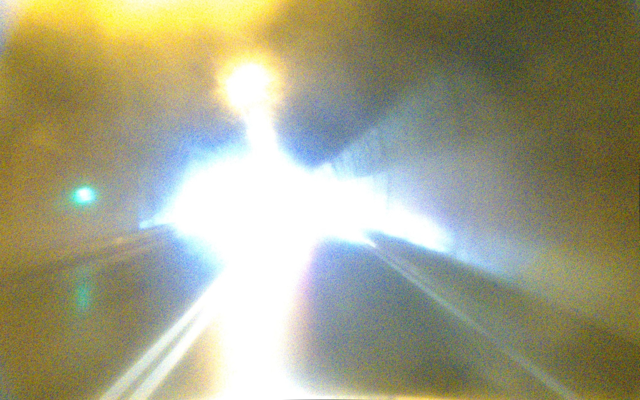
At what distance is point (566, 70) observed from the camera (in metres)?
7.71

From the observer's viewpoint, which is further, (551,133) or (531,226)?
(531,226)

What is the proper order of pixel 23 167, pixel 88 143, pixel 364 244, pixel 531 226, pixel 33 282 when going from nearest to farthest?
1. pixel 531 226
2. pixel 33 282
3. pixel 23 167
4. pixel 88 143
5. pixel 364 244

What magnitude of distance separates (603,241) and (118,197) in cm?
1673

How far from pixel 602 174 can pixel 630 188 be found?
590 millimetres

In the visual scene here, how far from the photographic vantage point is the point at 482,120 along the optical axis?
37.2 feet

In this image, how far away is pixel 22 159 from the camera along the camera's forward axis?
12.6 meters

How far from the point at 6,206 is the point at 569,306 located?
11352mm

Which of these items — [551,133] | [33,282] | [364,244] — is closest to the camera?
[551,133]

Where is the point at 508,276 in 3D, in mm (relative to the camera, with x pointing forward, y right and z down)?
(9519, 3238, 1351)

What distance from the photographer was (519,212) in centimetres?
958

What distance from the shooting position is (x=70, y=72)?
13.9 meters

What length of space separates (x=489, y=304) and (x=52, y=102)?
11.6 metres

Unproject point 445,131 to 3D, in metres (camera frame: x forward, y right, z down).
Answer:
(14.24, 3.18, -1.65)

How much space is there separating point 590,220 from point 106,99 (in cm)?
1444

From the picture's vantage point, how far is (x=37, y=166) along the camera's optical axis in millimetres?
13303

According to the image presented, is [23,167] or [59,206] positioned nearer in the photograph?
[23,167]

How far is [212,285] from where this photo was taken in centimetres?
908

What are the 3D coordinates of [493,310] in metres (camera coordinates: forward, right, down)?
(6.99, 2.18, 1.41)

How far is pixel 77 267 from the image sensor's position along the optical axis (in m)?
11.5

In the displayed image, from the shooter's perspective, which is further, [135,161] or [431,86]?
[135,161]

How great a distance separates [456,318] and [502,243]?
10.6 feet

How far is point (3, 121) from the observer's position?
462 inches
